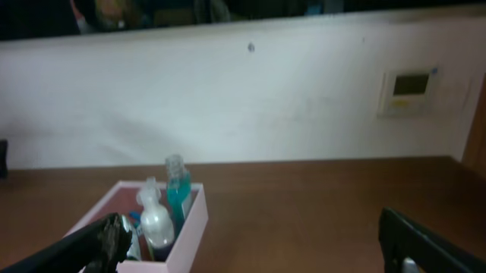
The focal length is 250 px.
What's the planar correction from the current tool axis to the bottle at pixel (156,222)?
Left: 130 mm and down: 203 mm.
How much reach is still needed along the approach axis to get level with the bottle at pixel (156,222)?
211 mm.
